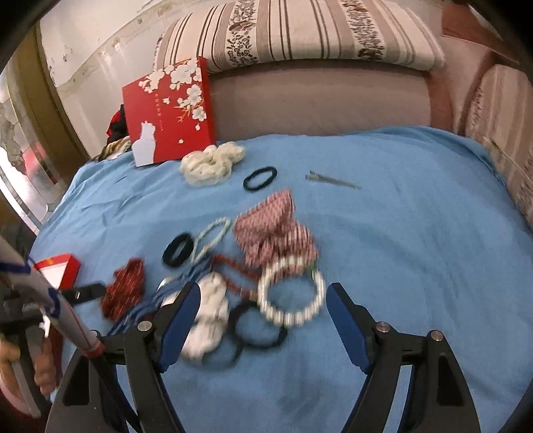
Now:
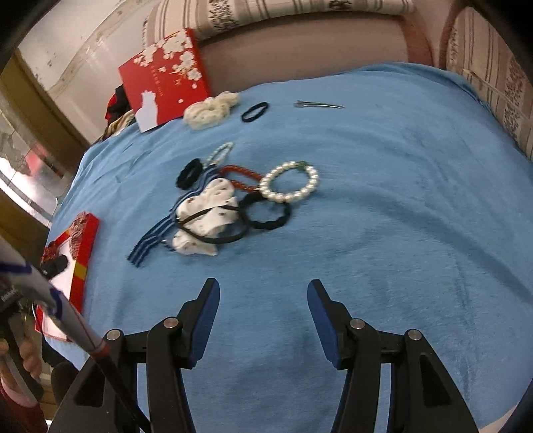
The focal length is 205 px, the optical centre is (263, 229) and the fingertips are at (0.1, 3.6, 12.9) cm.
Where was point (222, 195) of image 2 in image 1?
[212, 301]
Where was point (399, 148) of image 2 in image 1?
[415, 256]
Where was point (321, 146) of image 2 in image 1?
[332, 244]
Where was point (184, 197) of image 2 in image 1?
[170, 285]
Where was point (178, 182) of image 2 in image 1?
[165, 258]
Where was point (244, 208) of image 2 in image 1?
[236, 318]
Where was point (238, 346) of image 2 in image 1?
out of view
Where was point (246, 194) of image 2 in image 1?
[239, 299]
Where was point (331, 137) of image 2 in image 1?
[343, 232]
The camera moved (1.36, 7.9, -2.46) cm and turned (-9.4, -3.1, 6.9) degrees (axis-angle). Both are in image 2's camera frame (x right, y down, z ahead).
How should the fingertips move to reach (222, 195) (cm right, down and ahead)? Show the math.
Same point in image 1: (212, 301)
Lens distortion: too large to triangulate
Estimated depth ≈ 22.0 cm
Right of the camera ≈ -4.5 cm
Down from the camera ≈ -3.8 cm
Offset = (right, down, depth) - fingertips = (-4.5, -3.8, 22.0) - (0.1, 3.6, 12.9) = (-4.6, -7.4, 9.1) cm
If I closed now, would that point be between the fingertips? no
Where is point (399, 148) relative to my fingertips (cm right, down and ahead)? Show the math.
Same point in image 1: (415, 256)
Lens distortion: too large to triangulate
Estimated depth ≈ 19.8 cm
Right of the camera ≈ 17.0 cm
Down from the camera ≈ -10.1 cm
Offset = (right, down, depth) - fingertips = (17.0, -10.1, 19.8) - (0.1, 3.6, 12.9) = (16.9, -13.7, 6.9) cm
If I closed now, would that point be between the fingertips? no
